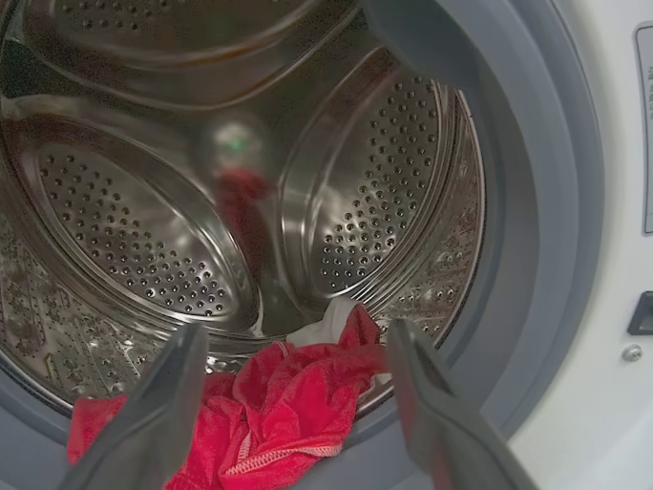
the drum at (133, 211) z distance from camera ... 51.7cm
camera proximity the spot at pixel (49, 98) vs the spot at pixel (503, 354) ... the spot at pixel (503, 354)
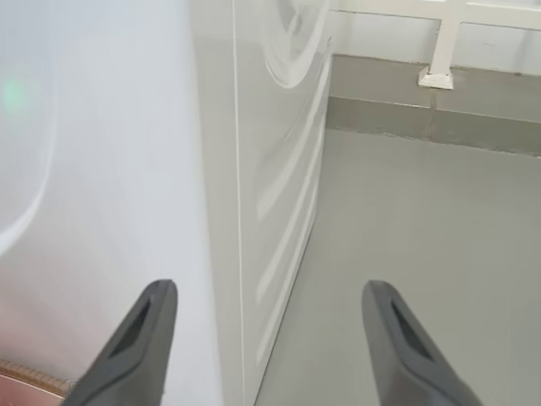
the spot at pixel (111, 124) z distance from camera ... 21.0cm
camera proximity the spot at pixel (392, 34) vs the spot at pixel (68, 90) ... the spot at pixel (68, 90)
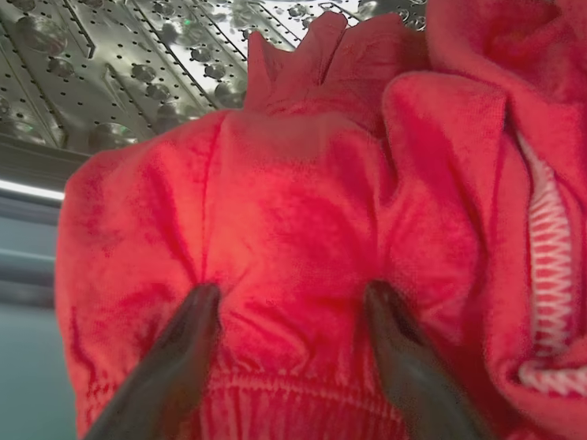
the spot at pixel (14, 175) z distance from camera ... 10.3cm
